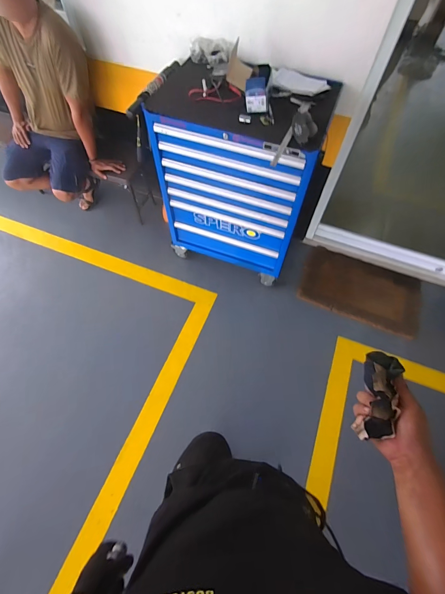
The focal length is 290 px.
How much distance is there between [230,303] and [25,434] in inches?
52.80

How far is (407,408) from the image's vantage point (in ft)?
1.478

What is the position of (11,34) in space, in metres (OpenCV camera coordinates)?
(-0.897, -1.114, 1.221)

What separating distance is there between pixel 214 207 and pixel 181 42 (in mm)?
720

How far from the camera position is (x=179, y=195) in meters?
1.381

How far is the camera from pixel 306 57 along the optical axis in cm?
121.2

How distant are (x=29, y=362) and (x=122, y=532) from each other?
3.346 feet

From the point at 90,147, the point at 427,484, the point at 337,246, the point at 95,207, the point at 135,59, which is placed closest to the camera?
the point at 427,484

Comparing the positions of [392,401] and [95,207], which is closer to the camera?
[392,401]

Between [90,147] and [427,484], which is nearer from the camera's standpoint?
[427,484]

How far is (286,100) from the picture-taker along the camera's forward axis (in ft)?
3.575

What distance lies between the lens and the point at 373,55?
1.061 metres

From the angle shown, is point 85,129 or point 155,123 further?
point 85,129

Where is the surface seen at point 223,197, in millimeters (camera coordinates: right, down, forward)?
(3, -457, 1328)

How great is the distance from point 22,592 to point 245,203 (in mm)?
1895

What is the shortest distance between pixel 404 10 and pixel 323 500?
5.983 ft

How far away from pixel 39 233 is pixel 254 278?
1376 mm

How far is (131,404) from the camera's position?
68.30 inches

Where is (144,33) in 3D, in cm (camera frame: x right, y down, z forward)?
(-34.4, -116.5, 127.5)

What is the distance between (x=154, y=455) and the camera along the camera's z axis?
4.461 ft

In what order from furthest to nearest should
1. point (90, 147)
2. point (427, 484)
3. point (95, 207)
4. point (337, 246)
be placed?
point (95, 207) > point (337, 246) > point (90, 147) > point (427, 484)

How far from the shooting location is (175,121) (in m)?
1.057

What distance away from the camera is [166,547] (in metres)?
0.484
